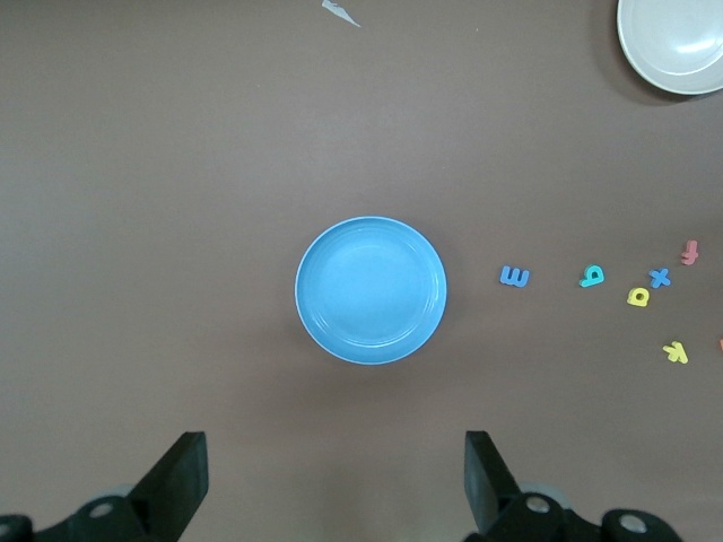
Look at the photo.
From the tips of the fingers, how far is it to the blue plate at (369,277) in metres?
Approx. 0.43 m
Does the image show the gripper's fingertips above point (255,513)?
Yes
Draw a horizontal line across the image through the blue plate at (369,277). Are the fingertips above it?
No
